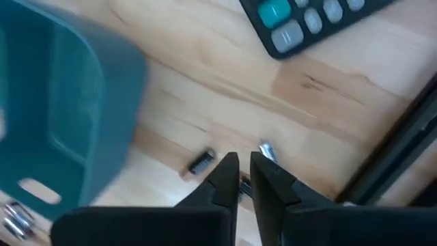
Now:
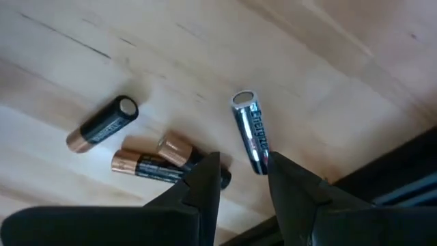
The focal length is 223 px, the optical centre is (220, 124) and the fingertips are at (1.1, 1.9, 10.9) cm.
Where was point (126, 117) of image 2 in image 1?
[211, 157]
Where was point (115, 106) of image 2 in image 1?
[206, 153]
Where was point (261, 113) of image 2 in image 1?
[273, 149]
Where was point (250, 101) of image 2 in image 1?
[266, 143]
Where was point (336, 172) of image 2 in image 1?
[332, 190]
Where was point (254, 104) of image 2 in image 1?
[267, 144]
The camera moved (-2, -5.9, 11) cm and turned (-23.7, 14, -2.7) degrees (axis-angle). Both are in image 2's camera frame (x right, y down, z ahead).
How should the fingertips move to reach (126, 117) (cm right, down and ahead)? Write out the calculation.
In image 1: (211, 157)
Lens distortion: small
Corrected for the turn = (211, 157) rotated by (23.7, -14, 2.7) degrees = (154, 60)
Parallax in y = 60 - 117 = -57 px
Pixels from centre = 60 - 124 = -64 px
Depth = (focal length * move down - pixels from centre * move ahead) / parallax = (223 * (-5.9) - (-64) * 11) / (-57) = (-1315.7 - (-704)) / (-57) = -611.7 / (-57) = 10.7 cm
Right of the camera = (x - centre x) * depth / focal length = (126 - 220) * 10.7 / 223 = -4.5 cm
Down from the camera = (y - centre y) * depth / focal length = (117 - 124) * 10.7 / 223 = -0.3 cm
Offset = (right, down, depth) - fingertips = (-4.5, -0.3, 10.7) - (1.1, 1.9, 10.9) = (-5.6, -2.2, -0.2) cm
Is that point where the fingertips would close? no
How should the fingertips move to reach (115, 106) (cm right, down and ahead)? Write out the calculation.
In image 1: (206, 153)
Lens distortion: small
Corrected for the turn = (206, 153) rotated by (23.7, -14, 2.7) degrees = (148, 55)
Parallax in y = 55 - 106 = -51 px
Pixels from centre = 55 - 124 = -69 px
Depth = (focal length * move down - pixels from centre * move ahead) / parallax = (223 * (-5.9) - (-69) * 11) / (-51) = (-1315.7 - (-759)) / (-51) = -556.7 / (-51) = 10.9 cm
Right of the camera = (x - centre x) * depth / focal length = (115 - 220) * 10.9 / 223 = -5.1 cm
Down from the camera = (y - centre y) * depth / focal length = (106 - 124) * 10.9 / 223 = -0.9 cm
Offset = (right, down, depth) - fingertips = (-5.1, -0.9, 10.9) - (1.1, 1.9, 10.9) = (-6.2, -2.8, 0.0) cm
Is that point where the fingertips would close? no
